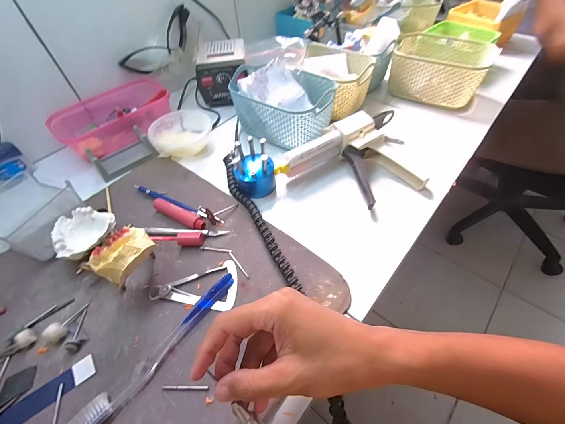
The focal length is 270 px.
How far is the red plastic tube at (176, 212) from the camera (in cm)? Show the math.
Endpoints: (152, 203), (206, 226)
True size: about 8.0 cm
Size in the image = sqrt((206 - 152)^2 + (226 - 203)^2) = 59 px
Distance from the camera = focal length * true size / size in the image = 270 * 8.0 / 59 = 36.6 cm
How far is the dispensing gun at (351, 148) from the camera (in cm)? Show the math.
Endpoints: (276, 174), (394, 111)
True size: about 19.5 cm
Size in the image = sqrt((394 - 276)^2 + (174 - 111)^2) = 134 px
Distance from the camera = focal length * true size / size in the image = 270 * 19.5 / 134 = 39.3 cm
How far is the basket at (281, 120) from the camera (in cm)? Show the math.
Endpoints: (228, 90), (335, 90)
True size: about 18.6 cm
Size in the image = 335 - 228 = 107 px
Distance from the camera = focal length * true size / size in the image = 270 * 18.6 / 107 = 46.9 cm
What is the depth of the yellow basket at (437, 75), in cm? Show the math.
Endpoints: (390, 63), (484, 78)
True size: about 18.7 cm
Size in the image = sqrt((484 - 390)^2 + (78 - 63)^2) = 95 px
Distance from the camera = focal length * true size / size in the image = 270 * 18.7 / 95 = 53.1 cm
